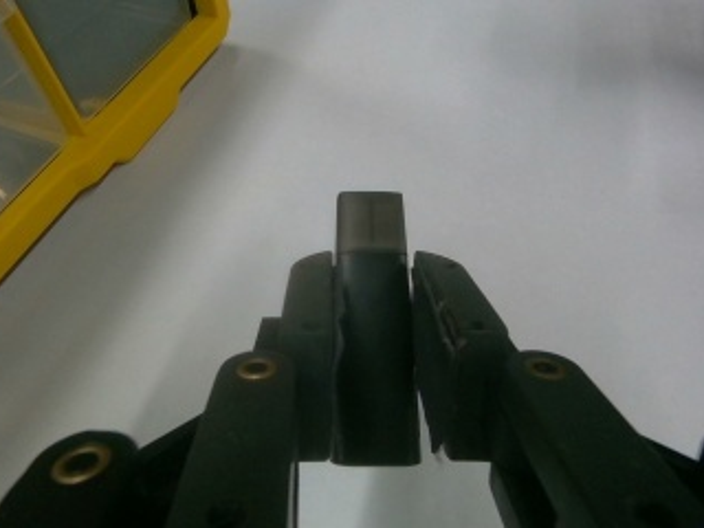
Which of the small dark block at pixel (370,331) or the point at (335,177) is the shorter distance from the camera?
the small dark block at pixel (370,331)
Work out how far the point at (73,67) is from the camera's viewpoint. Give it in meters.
approximately 0.219 meters
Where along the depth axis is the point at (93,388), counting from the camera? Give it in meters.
approximately 0.186 meters
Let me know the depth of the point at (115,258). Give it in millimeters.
approximately 221 millimeters
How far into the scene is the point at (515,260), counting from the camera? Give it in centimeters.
approximately 23.2 centimeters
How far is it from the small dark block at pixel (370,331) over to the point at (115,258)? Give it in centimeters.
approximately 17.6 centimeters
